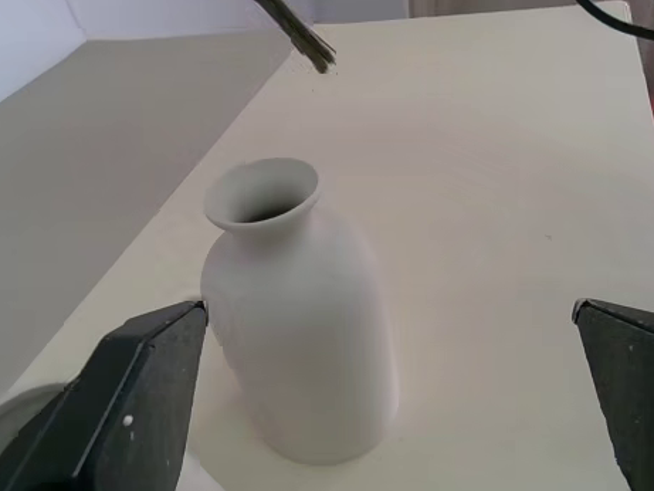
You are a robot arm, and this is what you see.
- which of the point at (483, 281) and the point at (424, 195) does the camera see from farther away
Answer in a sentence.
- When the point at (483, 281) and the point at (424, 195) are compared by camera distance, the farther is the point at (424, 195).
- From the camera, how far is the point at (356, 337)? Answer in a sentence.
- Along the camera's viewing axis, the point at (356, 337) is 23.0 cm out.
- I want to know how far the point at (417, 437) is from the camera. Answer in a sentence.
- Relative to the camera, the point at (417, 437) sits at a depth of 26.8 cm.
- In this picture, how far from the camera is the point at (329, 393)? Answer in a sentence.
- Looking through the camera, the point at (329, 393) is about 23.3 cm away.
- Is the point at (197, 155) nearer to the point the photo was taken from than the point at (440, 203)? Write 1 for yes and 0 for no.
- 0
